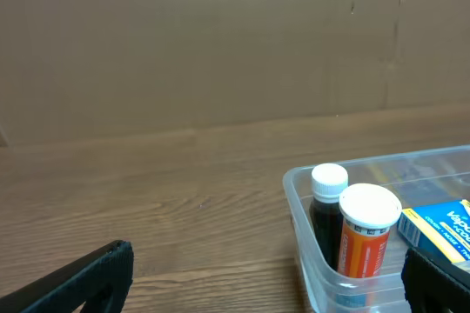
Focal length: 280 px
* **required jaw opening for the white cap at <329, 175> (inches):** 1
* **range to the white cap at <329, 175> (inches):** 9
